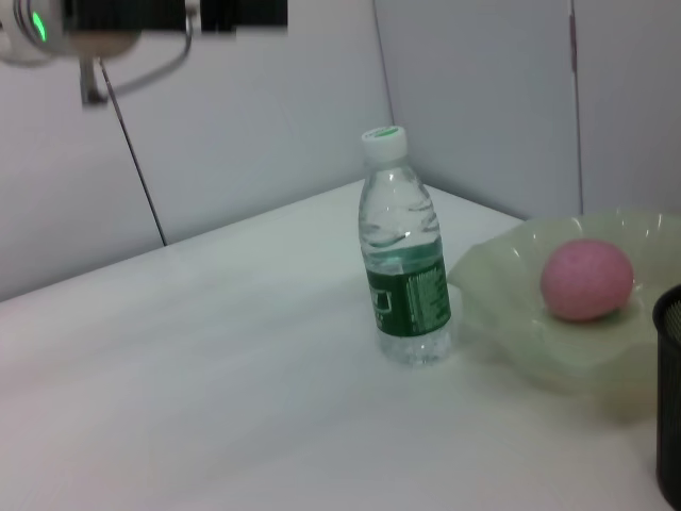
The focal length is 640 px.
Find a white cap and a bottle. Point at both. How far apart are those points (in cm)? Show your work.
White cap: pixel (384, 143), depth ≈ 43.7 cm
Bottle: pixel (400, 240), depth ≈ 45.5 cm
Gap in the image plane ≈ 6.6 cm
Depth gap = 45.5 - 43.7 = 1.8 cm
Straight-line distance = sqrt(gap in the image plane^2 + depth gap^2) = sqrt(6.6^2 + 1.8^2) = 6.8 cm
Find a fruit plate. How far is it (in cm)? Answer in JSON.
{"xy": [557, 361], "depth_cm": 39.1}
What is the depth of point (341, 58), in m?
0.88
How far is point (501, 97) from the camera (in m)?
0.67
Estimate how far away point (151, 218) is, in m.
0.85
